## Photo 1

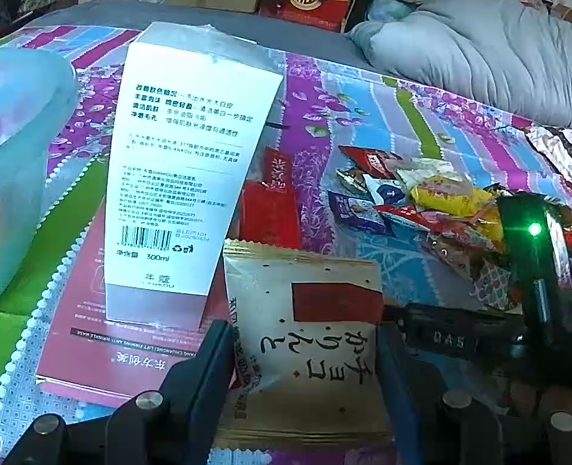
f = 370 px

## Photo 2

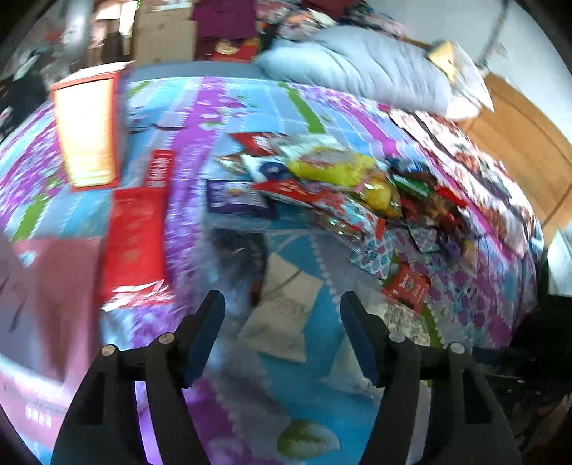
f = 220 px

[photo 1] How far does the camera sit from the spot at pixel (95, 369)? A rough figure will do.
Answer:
18 cm
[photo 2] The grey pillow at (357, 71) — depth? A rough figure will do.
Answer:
64 cm
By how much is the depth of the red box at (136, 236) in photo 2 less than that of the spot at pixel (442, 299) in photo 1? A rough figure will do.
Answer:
18 cm
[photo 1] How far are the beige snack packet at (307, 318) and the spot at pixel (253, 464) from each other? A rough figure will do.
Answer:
13 cm
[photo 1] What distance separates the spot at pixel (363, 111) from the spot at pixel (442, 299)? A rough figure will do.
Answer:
44 cm
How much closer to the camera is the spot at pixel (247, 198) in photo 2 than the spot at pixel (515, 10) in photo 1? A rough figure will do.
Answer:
67 cm
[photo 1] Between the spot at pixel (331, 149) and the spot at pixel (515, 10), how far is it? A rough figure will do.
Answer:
103 cm
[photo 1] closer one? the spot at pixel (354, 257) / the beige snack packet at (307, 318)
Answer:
the beige snack packet at (307, 318)
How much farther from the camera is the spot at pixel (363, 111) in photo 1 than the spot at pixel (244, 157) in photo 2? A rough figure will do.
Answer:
41 cm
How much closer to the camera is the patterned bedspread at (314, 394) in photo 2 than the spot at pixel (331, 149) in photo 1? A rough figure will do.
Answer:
37 cm
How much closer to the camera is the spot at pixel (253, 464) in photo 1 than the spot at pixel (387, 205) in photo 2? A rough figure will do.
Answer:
6 cm
